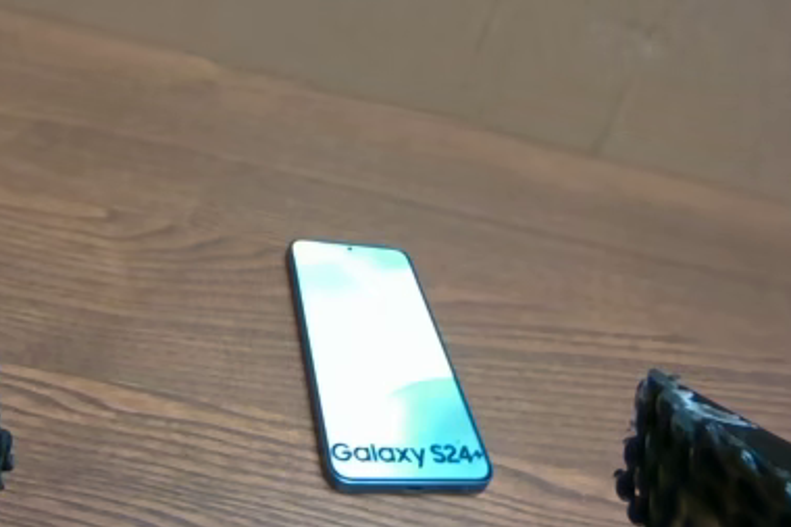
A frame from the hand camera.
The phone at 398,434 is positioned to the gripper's right.
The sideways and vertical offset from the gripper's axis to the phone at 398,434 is 4 cm right and 16 cm down.
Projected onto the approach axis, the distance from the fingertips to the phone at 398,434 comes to 15 cm.
